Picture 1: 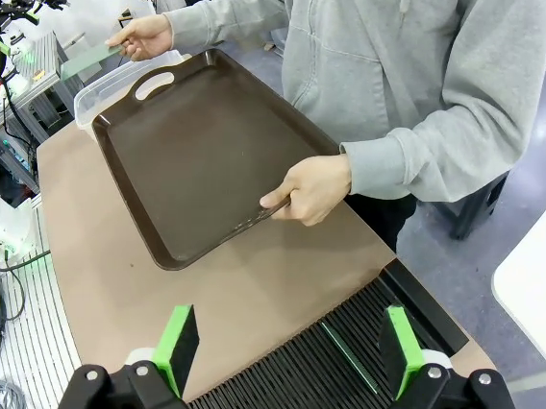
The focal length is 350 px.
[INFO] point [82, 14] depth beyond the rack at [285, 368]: 199 centimetres
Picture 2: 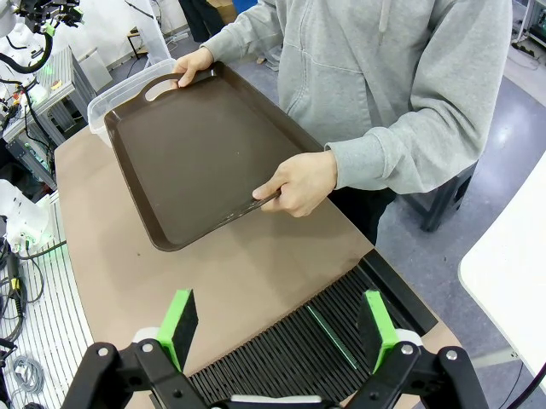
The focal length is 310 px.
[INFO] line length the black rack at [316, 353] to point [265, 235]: 26 centimetres
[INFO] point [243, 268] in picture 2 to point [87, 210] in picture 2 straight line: 48 centimetres
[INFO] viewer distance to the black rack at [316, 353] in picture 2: 47 centimetres
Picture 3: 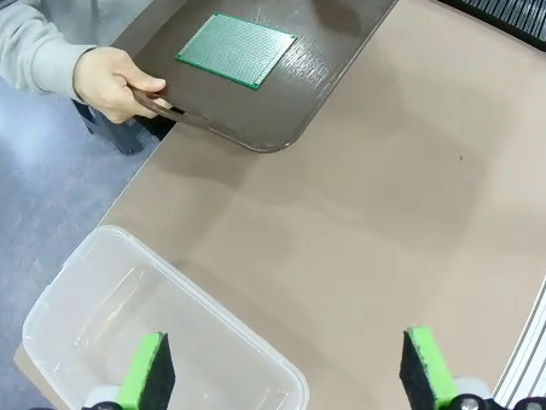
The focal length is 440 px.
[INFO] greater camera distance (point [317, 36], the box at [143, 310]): The box at [143, 310]
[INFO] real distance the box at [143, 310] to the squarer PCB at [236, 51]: 36 centimetres
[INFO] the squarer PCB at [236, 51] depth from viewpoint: 51 centimetres
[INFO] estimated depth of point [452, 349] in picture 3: 50 centimetres
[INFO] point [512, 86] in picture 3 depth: 63 centimetres
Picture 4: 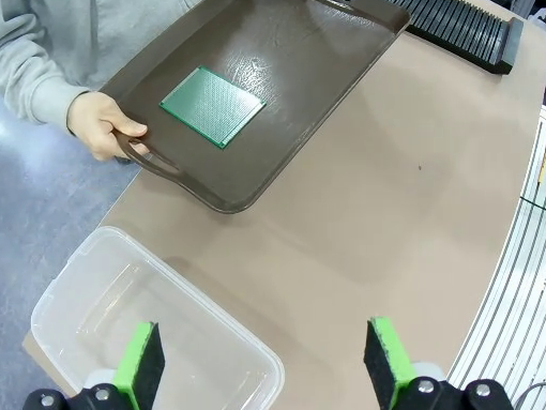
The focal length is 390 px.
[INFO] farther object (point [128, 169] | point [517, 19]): Point [128, 169]
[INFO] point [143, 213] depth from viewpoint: 61 centimetres
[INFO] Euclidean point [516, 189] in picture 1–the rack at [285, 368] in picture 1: 167 centimetres
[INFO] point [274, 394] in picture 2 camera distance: 44 centimetres
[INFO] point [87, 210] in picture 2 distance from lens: 72 centimetres
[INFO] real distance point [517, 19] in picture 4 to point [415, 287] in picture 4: 65 centimetres
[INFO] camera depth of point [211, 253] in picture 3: 59 centimetres
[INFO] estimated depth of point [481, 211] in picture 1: 133 centimetres
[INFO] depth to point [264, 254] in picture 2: 60 centimetres
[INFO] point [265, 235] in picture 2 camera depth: 62 centimetres
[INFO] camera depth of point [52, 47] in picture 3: 48 centimetres
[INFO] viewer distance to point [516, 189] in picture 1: 150 centimetres
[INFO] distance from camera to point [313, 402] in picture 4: 49 centimetres
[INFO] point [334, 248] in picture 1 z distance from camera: 59 centimetres
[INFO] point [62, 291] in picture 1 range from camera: 63 centimetres
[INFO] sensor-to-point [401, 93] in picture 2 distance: 45 centimetres
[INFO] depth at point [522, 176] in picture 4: 59 centimetres
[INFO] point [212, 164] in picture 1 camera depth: 52 centimetres
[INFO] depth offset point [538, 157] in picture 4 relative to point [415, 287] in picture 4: 22 centimetres
